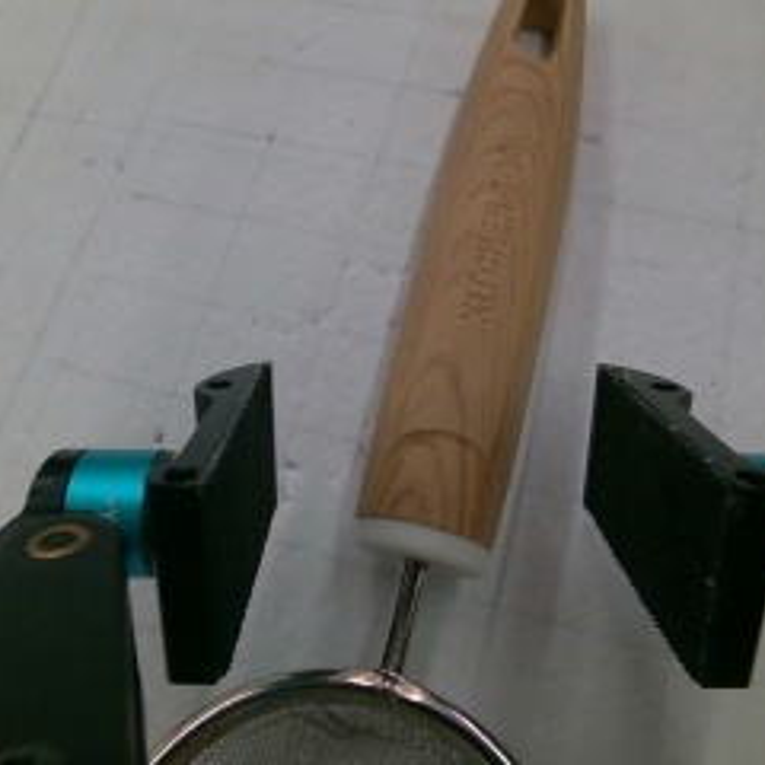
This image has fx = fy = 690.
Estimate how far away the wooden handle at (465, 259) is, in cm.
11.5
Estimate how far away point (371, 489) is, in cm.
10.1
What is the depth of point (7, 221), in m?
0.145
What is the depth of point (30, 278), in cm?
14.0
